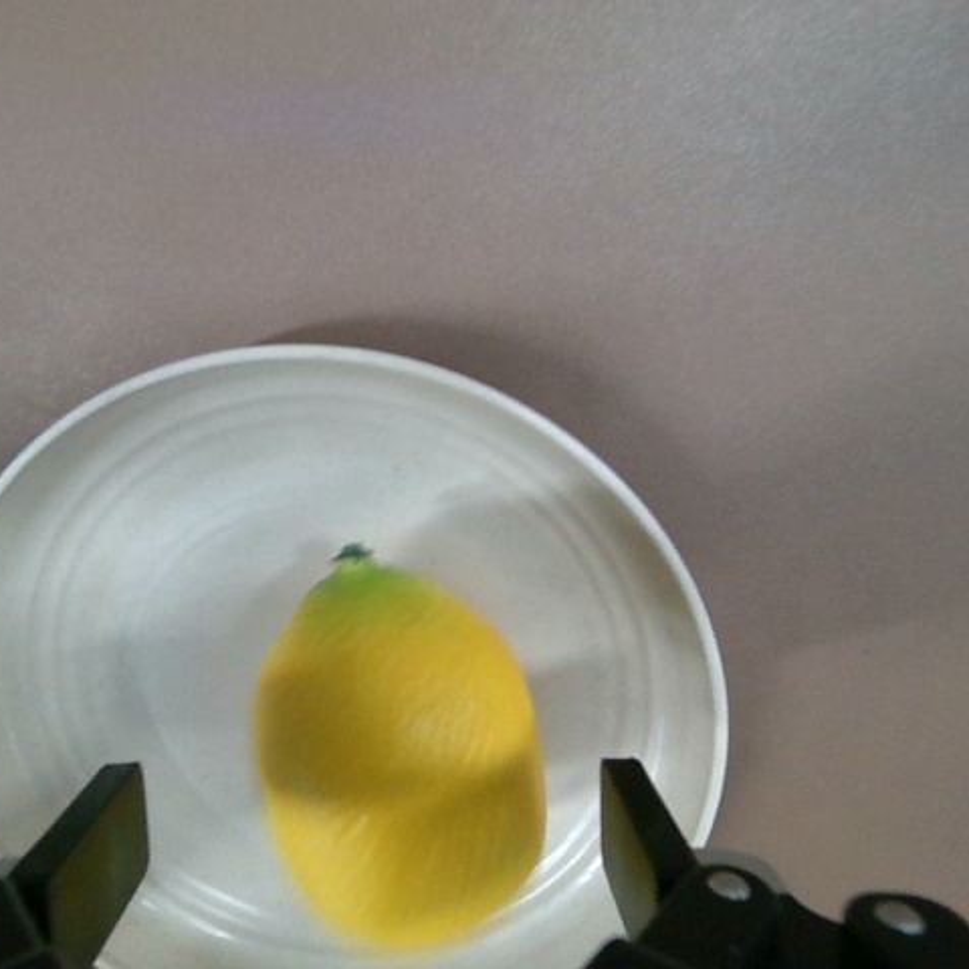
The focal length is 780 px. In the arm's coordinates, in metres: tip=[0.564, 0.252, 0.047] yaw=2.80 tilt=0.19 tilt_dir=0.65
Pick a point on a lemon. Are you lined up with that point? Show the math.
Lemon: at (402, 751)
Going straight down, the gripper lands at: (375, 772)
Error right in the picture ≈ 0.007 m
Error up in the picture ≈ 0.011 m
Picture right, in the arm's axes = (cos(yaw), sin(yaw)) = (cos(2.80), sin(2.80)) = (-0.942, 0.335)
Picture up, in the arm's axes = (-sin(yaw), cos(yaw)) = (-0.335, -0.942)
Move = error right × picture right + error up × picture up = 0.007 × (-0.942, 0.335) + 0.011 × (-0.335, -0.942) = (-0.010, -0.008) m
Target = tip + move = (0.564, 0.252) + (-0.010, -0.008) = (0.554, 0.244) m
Distance to move = √((-0.010)² + (-0.008)²) = 0.013 m
Lined up (within 0.02 m)? 0.013 < 0.02, so yes
